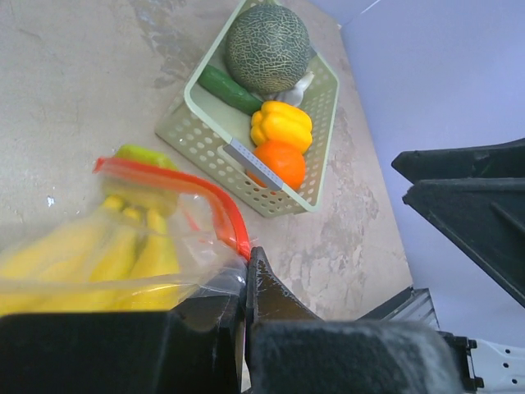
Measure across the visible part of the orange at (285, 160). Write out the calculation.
Actual span ≈ 6.7 cm
Edges: (265, 142), (303, 177)
Span in the image = √((303 − 265)² + (177 − 142)²) = 52 px
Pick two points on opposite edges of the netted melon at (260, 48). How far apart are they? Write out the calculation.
Actual span ≈ 11.2 cm
Edges: (225, 47), (309, 51)
Span in the image = √((309 − 225)² + (51 − 47)²) = 84 px
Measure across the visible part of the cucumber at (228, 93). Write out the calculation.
Actual span ≈ 3.0 cm
Edges: (223, 101), (235, 83)
Span in the image = √((235 − 223)² + (101 − 83)²) = 22 px
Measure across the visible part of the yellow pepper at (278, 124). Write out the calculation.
Actual span ≈ 8.7 cm
Edges: (251, 120), (311, 130)
Span in the image = √((311 − 251)² + (130 − 120)²) = 61 px
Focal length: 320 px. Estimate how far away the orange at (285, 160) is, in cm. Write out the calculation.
Distance from the camera = focal length × actual span ÷ span in the image = 320 × 6.7 ÷ 52 = 41.2 cm
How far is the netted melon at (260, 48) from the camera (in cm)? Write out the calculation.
Distance from the camera = focal length × actual span ÷ span in the image = 320 × 11.2 ÷ 84 = 42.7 cm
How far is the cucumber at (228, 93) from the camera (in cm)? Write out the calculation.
Distance from the camera = focal length × actual span ÷ span in the image = 320 × 3.0 ÷ 22 = 43.6 cm
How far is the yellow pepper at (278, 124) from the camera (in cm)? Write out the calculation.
Distance from the camera = focal length × actual span ÷ span in the image = 320 × 8.7 ÷ 61 = 45.6 cm
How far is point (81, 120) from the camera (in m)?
0.307
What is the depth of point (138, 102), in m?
0.356
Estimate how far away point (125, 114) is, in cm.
34.2
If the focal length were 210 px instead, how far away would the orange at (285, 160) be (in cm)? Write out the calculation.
Distance from the camera = focal length × actual span ÷ span in the image = 210 × 6.7 ÷ 52 = 27.1 cm
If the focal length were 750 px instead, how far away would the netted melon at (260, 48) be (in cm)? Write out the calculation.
Distance from the camera = focal length × actual span ÷ span in the image = 750 × 11.2 ÷ 84 = 100.0 cm
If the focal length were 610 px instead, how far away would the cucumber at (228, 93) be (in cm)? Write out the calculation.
Distance from the camera = focal length × actual span ÷ span in the image = 610 × 3.0 ÷ 22 = 83.2 cm
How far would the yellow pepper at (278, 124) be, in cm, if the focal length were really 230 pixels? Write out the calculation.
Distance from the camera = focal length × actual span ÷ span in the image = 230 × 8.7 ÷ 61 = 32.8 cm
